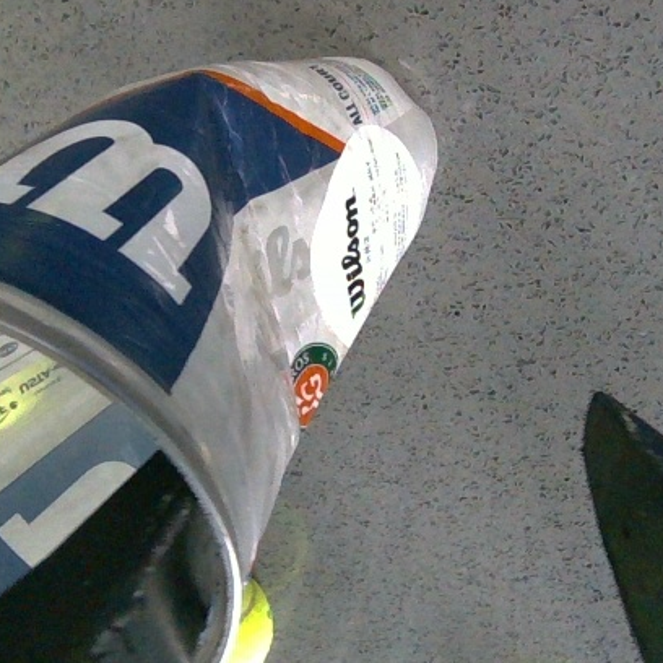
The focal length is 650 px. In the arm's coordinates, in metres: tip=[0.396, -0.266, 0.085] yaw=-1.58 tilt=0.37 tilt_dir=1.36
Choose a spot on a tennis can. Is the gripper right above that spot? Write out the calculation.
Tennis can: at (176, 231)
Going straight down, the gripper lands at: (527, 160)
Gap right in the picture ~ -0.030 m
Gap up in the picture ~ 0.031 m (as if seen from straight overhead; perspective puts the point's pixel below the landing spot)
Picture right, in the arm's axes = (cos(yaw), sin(yaw)) = (cos(-1.58), sin(-1.58)) = (-0.009, -1.000)
Picture up, in the arm's axes = (-sin(yaw), cos(yaw)) = (1.000, -0.009)
Move = gap right * picture right + gap up * picture up = -0.030 * (-0.009, -1.000) + 0.031 * (1.000, -0.009) = (0.031, 0.030) m
Target = tip + move = (0.396, -0.266) + (0.031, 0.030) = (0.427, -0.236) m
Length of the move = sqrt(0.031**2 + 0.030**2) = 0.043 m
Lined up (within 0.02 m)? 0.043 >= 0.02, so no
